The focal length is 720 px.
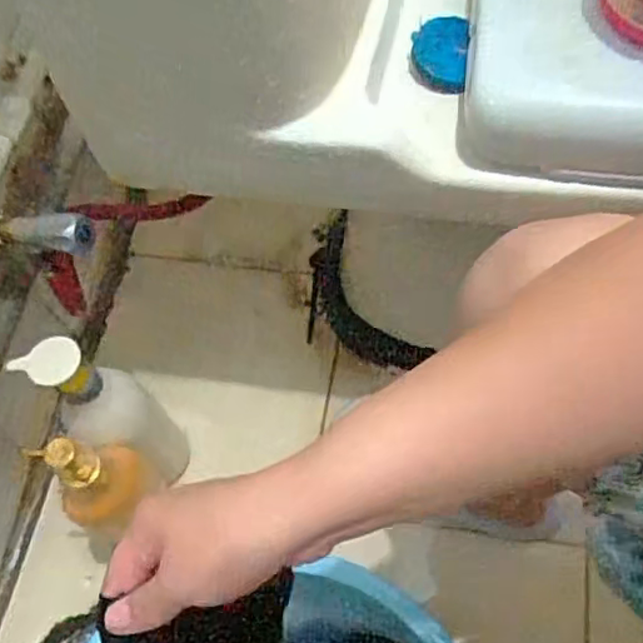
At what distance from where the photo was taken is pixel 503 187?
0.47m

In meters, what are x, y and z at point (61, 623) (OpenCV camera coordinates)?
(-0.273, 0.322, 0.766)

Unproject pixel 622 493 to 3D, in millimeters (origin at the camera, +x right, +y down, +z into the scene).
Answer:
(159, 91, 362)

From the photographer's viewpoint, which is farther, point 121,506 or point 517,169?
point 121,506

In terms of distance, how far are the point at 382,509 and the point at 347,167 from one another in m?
0.26

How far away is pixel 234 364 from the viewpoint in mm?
866

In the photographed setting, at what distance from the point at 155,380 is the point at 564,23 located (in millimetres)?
575

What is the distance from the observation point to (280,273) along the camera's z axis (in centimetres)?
90.1

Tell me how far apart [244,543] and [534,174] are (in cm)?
30.4

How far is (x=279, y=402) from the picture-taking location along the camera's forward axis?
33.89 inches

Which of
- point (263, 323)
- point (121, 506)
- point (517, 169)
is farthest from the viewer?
point (263, 323)

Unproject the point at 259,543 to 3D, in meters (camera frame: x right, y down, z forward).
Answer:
(-0.025, 0.093, 0.297)

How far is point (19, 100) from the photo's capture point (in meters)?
0.68

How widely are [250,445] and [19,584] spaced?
27.8 cm

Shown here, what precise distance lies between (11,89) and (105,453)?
33.9 centimetres

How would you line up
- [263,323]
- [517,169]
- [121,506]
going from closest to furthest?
[517,169], [121,506], [263,323]

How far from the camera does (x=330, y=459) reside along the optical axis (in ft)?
0.98

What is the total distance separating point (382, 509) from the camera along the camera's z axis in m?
0.30

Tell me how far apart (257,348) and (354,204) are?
38.8 centimetres

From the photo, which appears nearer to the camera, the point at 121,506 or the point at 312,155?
the point at 312,155

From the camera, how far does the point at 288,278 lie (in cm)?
89.9

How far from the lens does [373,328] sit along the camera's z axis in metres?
0.86
